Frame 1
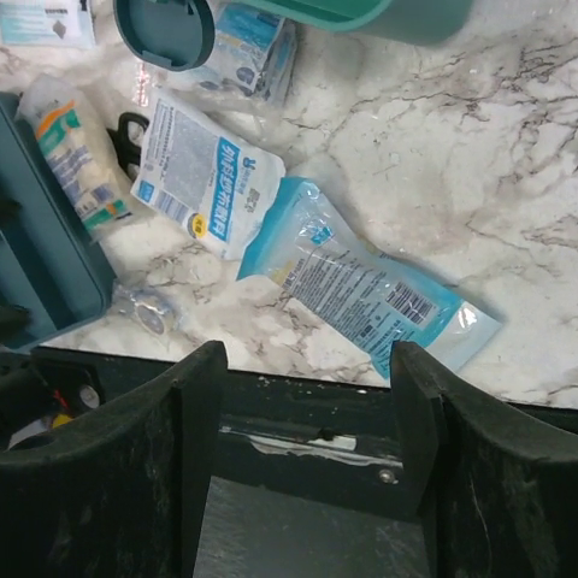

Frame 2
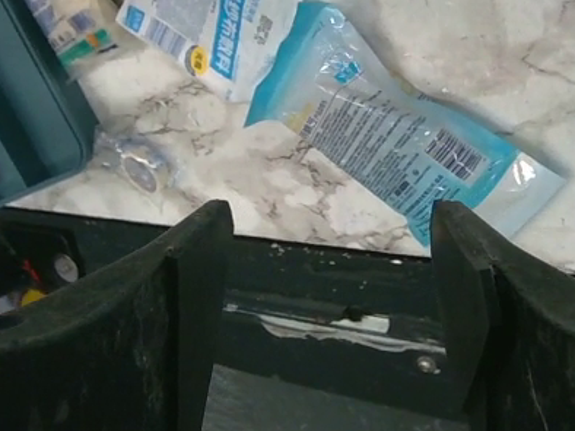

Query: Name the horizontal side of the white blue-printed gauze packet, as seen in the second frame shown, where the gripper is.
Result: Left.
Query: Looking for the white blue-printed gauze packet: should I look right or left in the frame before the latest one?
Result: Right.
